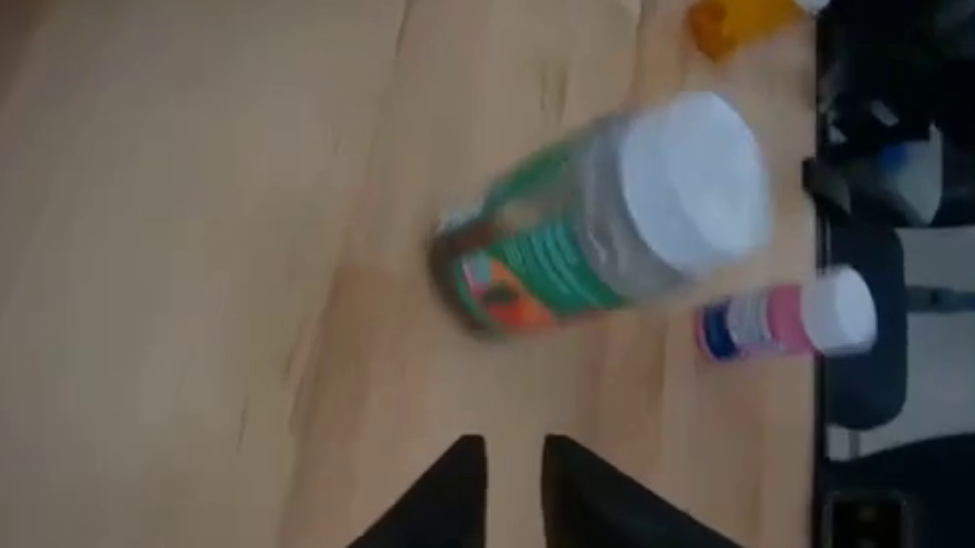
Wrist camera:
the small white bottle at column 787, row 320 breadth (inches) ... 1.4
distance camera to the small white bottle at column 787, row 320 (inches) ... 12.3
